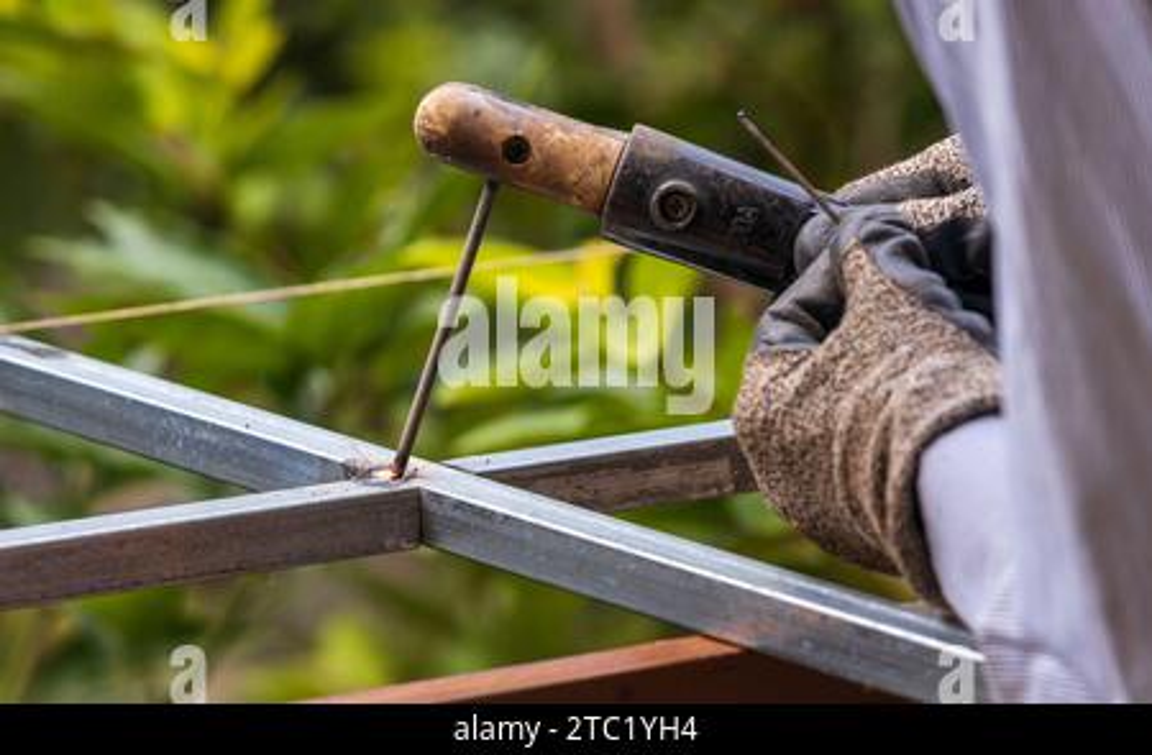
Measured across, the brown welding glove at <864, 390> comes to 0.1 m.
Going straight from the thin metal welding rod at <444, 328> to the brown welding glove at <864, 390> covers 0.2 m.
